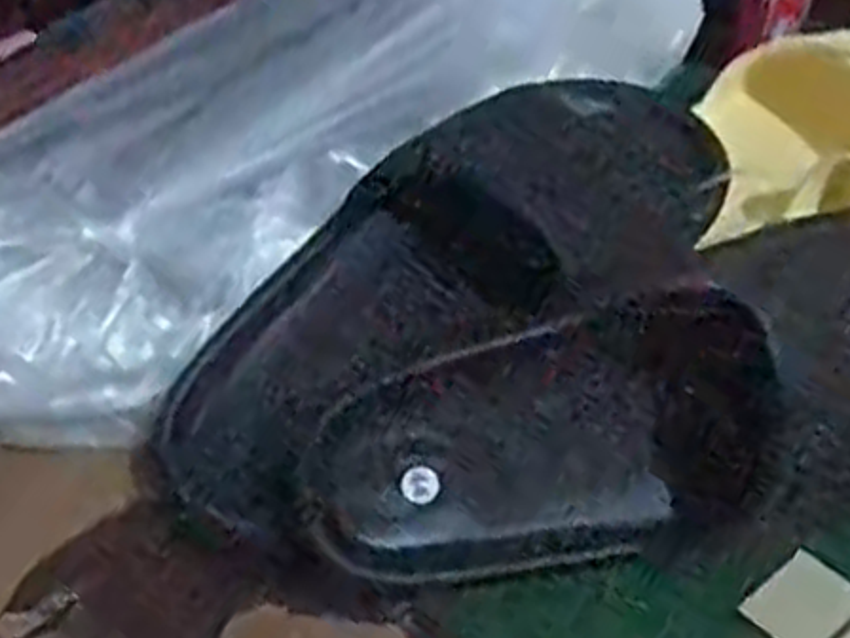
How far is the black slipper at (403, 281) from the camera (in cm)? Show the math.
Edge pixels: (161, 477), (692, 117)
Actual size parallel to the image plane ≈ 25.6 cm
Size in pixels = √((692 - 161)² + (477 - 117)²) = 642 px
Focal length ≈ 1290 px
Depth = focal length × actual size / size in pixels = 1290 × 25.6 / 642 = 51.4 cm
